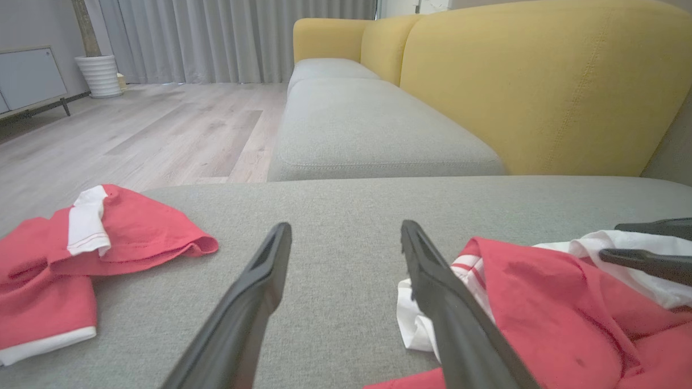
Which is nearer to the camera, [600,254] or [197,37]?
[600,254]

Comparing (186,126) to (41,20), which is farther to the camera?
(41,20)

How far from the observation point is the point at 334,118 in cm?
78.2

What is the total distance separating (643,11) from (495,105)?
1.057 feet

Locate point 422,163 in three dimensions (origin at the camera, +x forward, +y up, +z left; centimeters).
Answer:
(62.2, 6.9, -17.0)

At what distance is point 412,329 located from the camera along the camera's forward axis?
0.209 m

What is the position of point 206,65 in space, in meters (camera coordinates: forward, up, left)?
(3.394, 1.573, 1.702)

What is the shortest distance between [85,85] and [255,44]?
1802mm

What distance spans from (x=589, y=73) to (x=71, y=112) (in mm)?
3222

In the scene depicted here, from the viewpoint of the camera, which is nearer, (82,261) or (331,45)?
(82,261)

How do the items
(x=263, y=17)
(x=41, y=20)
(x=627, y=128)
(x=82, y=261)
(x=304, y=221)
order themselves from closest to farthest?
1. (x=82, y=261)
2. (x=304, y=221)
3. (x=627, y=128)
4. (x=41, y=20)
5. (x=263, y=17)

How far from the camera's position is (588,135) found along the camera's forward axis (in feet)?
1.903

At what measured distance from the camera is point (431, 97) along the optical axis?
45.78 inches

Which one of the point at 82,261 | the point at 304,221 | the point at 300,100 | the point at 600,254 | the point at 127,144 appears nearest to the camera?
the point at 600,254

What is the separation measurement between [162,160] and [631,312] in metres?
1.696

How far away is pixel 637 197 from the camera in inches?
16.54

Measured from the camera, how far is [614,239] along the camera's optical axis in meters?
0.207

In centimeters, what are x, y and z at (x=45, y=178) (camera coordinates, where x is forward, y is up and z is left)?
(121.4, 7.7, 138.8)

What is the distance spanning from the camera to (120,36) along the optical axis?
10.284ft

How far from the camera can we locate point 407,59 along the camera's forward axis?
4.720ft

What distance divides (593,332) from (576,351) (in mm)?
23

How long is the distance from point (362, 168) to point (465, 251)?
1.289 feet

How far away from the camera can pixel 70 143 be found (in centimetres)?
160.1
